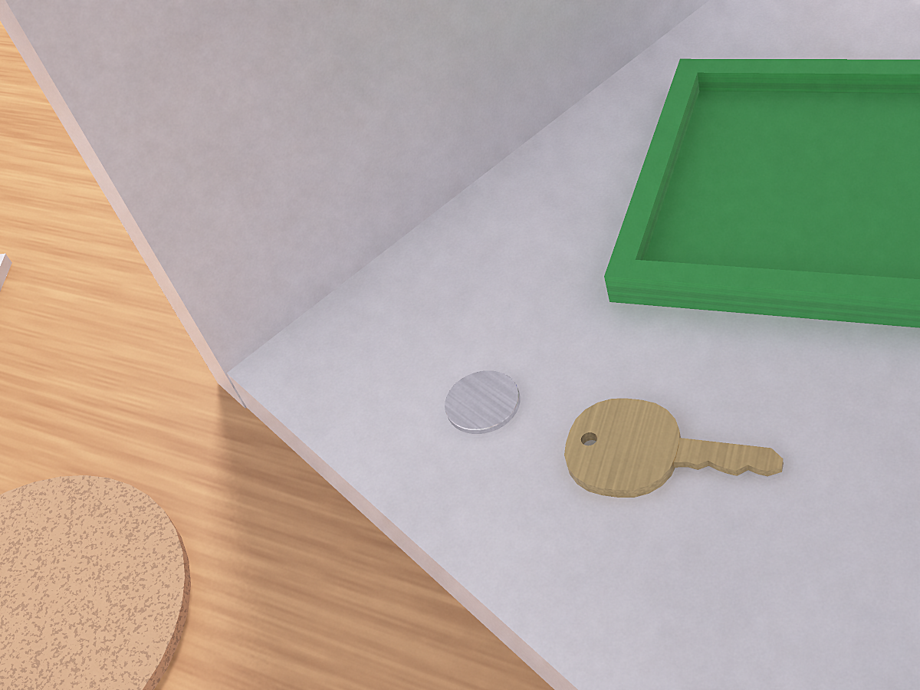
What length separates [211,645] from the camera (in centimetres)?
30.1

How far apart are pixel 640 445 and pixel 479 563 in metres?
0.048

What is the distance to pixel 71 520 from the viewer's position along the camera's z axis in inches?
13.14

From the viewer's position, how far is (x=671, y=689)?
248 mm

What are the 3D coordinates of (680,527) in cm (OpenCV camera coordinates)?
(5.0, 4.1, 27.3)

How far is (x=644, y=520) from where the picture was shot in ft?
0.906

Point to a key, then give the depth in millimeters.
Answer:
[648,450], 285 millimeters

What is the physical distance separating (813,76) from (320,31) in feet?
0.481

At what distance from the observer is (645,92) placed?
0.381 meters

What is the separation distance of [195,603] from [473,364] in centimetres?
9.6

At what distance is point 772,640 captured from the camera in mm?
250

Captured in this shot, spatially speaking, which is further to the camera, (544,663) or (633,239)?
(633,239)

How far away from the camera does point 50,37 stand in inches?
10.33

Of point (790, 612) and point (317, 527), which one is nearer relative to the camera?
point (790, 612)

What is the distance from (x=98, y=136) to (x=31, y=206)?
0.184 m

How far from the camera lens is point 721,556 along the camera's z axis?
0.265 metres

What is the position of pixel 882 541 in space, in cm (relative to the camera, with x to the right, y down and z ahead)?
(9.1, 4.2, 25.9)

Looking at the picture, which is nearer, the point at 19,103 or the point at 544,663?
the point at 544,663
